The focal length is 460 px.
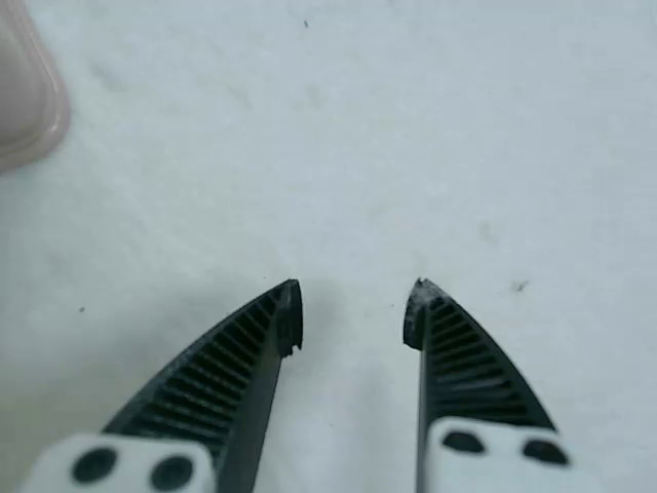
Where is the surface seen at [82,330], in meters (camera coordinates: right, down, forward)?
(-0.085, 0.028, 0.155)

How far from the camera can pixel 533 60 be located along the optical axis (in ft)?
0.713

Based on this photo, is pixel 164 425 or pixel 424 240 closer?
pixel 164 425

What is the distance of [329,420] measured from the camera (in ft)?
0.554

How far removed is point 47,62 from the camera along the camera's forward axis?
0.528 feet

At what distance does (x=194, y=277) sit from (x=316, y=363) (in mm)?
54

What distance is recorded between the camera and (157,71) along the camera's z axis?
176 millimetres

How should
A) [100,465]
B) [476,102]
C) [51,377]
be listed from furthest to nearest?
[476,102], [51,377], [100,465]

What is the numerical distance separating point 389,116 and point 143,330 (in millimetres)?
127

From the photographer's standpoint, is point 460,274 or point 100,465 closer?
point 100,465

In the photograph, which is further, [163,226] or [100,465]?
[163,226]

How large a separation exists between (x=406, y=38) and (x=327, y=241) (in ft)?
0.323

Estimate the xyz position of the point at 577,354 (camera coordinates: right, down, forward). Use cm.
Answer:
(10.1, 4.6, 19.7)

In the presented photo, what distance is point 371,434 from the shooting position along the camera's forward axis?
0.171m

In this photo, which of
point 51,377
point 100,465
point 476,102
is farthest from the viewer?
point 476,102

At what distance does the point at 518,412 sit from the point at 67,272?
145 mm

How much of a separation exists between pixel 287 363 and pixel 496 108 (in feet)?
0.469

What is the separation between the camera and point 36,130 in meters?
0.154

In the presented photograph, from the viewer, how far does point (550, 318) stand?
197 millimetres

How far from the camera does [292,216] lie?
178mm

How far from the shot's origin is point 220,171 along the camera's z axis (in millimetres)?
175

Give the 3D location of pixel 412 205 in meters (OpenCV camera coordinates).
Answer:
(0.030, -0.017, 0.190)

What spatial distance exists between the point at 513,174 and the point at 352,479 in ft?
0.463
